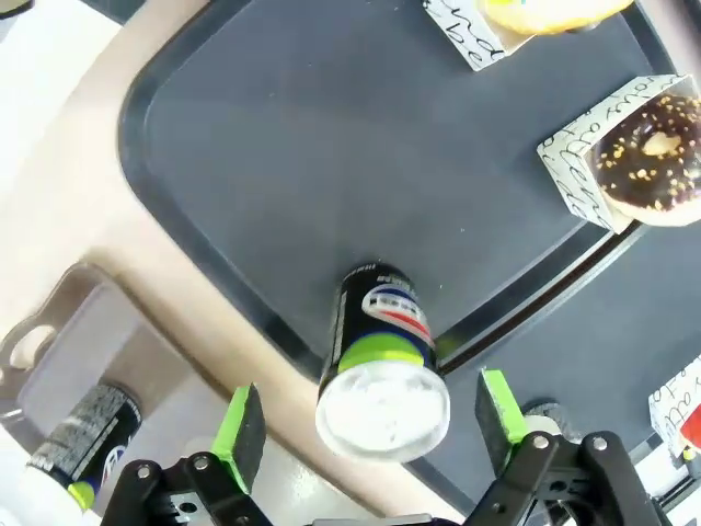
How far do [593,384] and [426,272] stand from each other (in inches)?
7.30

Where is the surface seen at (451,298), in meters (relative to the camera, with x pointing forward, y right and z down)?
(0.254, 0.061, 0.010)

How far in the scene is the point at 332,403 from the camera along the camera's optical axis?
14.2cm

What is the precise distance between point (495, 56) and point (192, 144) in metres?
0.175

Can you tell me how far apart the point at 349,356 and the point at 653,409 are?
1.128ft

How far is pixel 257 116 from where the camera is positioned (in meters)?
0.209

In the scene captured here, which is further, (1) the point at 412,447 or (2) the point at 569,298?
(2) the point at 569,298

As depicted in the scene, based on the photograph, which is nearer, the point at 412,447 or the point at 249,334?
the point at 412,447

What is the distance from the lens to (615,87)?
0.201 meters

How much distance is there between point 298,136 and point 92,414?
0.242 meters

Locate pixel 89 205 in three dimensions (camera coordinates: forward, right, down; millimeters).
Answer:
(224, -184, -53)

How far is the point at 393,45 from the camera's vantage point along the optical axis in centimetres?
19.5

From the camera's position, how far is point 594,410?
299mm

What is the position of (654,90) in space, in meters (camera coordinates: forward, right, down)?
(0.169, 0.178, -0.116)

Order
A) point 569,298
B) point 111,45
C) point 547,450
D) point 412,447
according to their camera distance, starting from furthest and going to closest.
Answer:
1. point 569,298
2. point 111,45
3. point 412,447
4. point 547,450

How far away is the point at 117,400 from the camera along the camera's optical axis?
0.258m

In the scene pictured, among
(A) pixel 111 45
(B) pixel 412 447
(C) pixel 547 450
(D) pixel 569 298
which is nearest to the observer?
(C) pixel 547 450

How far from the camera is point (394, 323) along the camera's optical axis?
16.0cm

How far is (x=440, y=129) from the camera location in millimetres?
214

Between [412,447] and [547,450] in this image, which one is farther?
[412,447]

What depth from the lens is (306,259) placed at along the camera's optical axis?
0.242m

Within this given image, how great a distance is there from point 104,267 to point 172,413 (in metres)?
0.128

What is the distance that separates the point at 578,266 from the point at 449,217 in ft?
0.341
